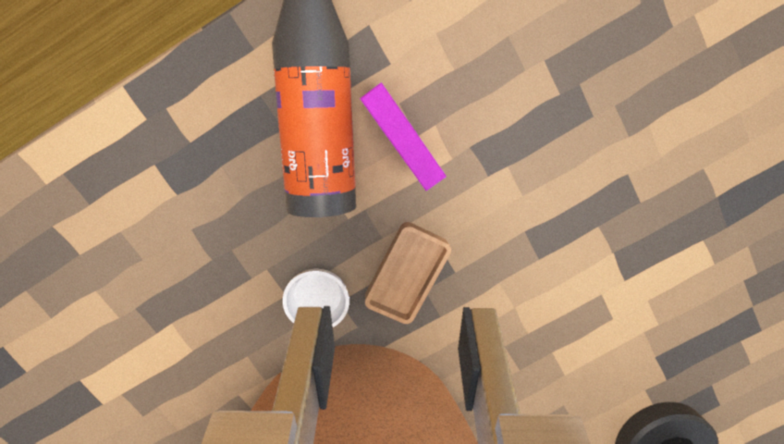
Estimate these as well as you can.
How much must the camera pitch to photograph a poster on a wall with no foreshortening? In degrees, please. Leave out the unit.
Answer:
74
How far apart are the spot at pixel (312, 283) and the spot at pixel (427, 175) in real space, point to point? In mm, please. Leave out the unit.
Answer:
157
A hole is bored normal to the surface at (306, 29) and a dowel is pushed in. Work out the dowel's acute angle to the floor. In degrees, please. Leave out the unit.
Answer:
69
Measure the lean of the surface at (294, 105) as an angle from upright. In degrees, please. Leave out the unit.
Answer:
65
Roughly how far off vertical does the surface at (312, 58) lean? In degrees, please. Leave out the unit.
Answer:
83
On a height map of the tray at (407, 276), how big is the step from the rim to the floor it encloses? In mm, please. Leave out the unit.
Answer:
11
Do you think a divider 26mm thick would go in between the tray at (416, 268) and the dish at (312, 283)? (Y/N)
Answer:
N
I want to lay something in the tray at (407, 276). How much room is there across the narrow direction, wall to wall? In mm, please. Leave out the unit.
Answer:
36
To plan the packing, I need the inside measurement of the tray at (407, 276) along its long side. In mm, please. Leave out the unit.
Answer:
69
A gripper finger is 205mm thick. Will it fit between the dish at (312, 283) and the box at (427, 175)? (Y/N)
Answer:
N
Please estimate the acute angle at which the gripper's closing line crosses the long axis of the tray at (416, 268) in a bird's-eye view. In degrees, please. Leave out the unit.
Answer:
64
